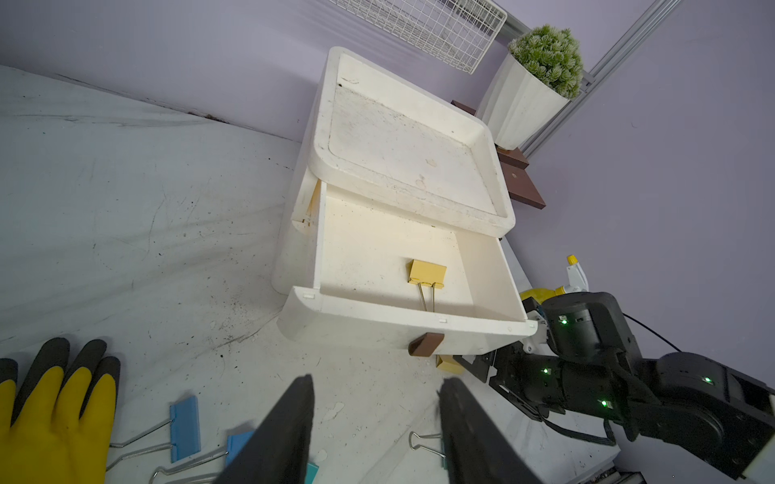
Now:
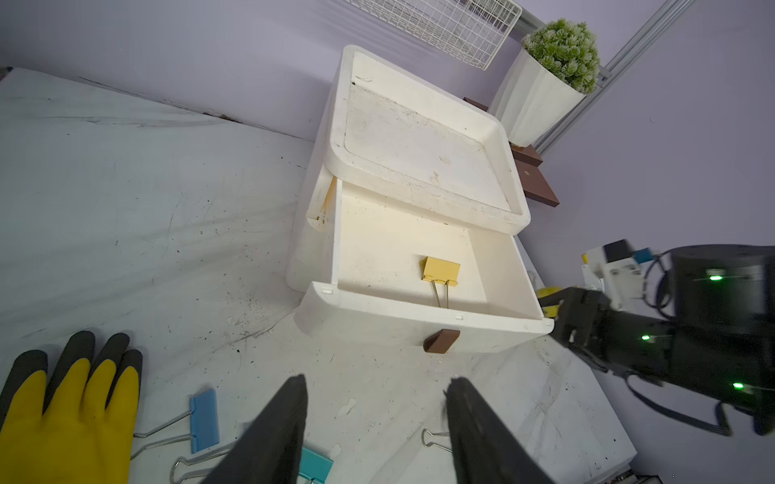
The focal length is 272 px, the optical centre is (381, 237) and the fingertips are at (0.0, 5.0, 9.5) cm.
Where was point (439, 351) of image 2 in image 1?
[424, 354]
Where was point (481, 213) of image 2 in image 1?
[466, 216]
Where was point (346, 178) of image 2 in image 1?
[330, 181]
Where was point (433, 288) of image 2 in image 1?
[419, 291]
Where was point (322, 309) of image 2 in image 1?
[304, 313]
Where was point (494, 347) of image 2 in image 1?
[479, 349]
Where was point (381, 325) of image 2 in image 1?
[365, 329]
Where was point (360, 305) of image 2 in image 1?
[342, 309]
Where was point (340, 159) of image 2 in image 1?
[324, 162]
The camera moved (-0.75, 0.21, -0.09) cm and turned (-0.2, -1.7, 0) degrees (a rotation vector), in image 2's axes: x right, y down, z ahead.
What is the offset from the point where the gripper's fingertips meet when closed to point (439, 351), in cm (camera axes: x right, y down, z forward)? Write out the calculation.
Match in image 1: (424, 354)
Lens distortion: small
Without the rotation = (424, 354) rotated by (0.2, 1.7, 0) degrees = (432, 353)
Shift in x = 432 - 439 = -7 px, too small to triangulate
Depth: about 27.0 cm
Right of the camera: about 5.7 cm
Down from the camera: about 10.6 cm
From the fingertips = (right, down, depth) - fingertips = (5.7, 10.6, 27.0) - (0.0, 5.0, 9.5) = (5.7, 5.6, 17.5) cm
Would the fingertips close on that exact spot? no
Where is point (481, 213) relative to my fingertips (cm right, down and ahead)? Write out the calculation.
Match in image 1: (466, 216)
Lens distortion: small
Without the rotation = (466, 216) rotated by (0.2, 1.7, 0) degrees = (475, 215)
Shift in x = 475 - 481 = -6 px, too small to triangulate
Depth: about 31.9 cm
Right of the camera = (x - centre x) * depth / focal length = (481 - 381) * 31.9 / 272 = 11.7 cm
Down from the camera = (y - centre y) * depth / focal length = (213 - 237) * 31.9 / 272 = -2.8 cm
From the fingertips = (right, down, depth) - fingertips = (11.7, -2.8, 31.9) - (0.0, 5.0, 9.5) = (11.7, -7.8, 22.4) cm
Would the fingertips close on that exact spot? no
